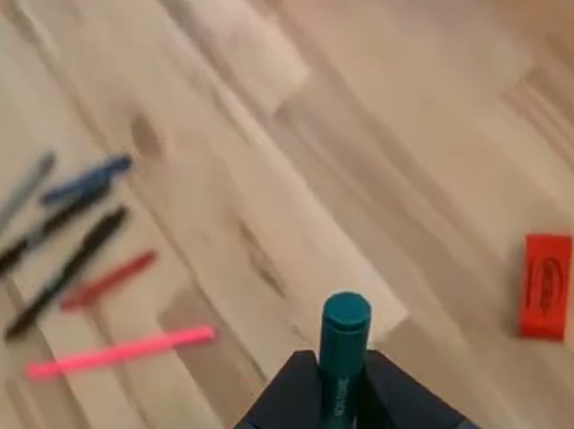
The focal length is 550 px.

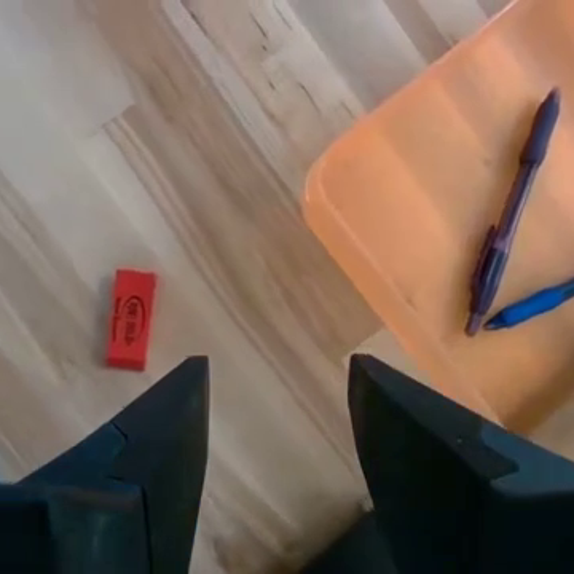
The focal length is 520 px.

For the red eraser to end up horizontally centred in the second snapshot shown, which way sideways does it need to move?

Right.

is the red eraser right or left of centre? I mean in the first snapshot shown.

Right.

